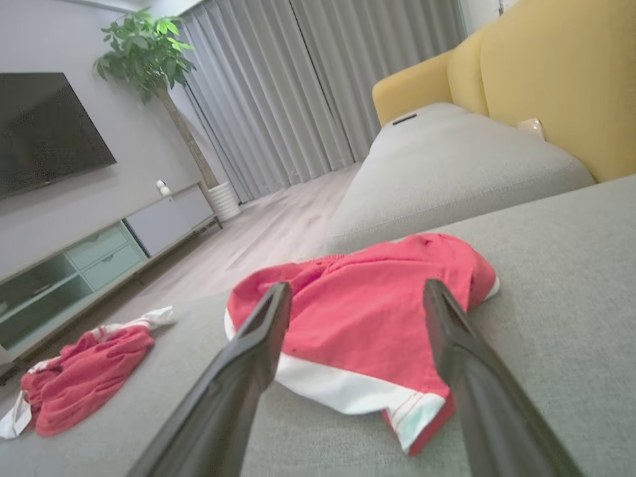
Input: Which has the larger distance to the camera, the television at x=15, y=140 or the red garment at x=68, y=386?
Output: the television
Input: From the grey cushion at x=454, y=166, how far is the television at x=15, y=140?
Output: 269.3 cm
Input: Give me a length estimate for the red garment at x=68, y=386.
Output: 16.8 cm
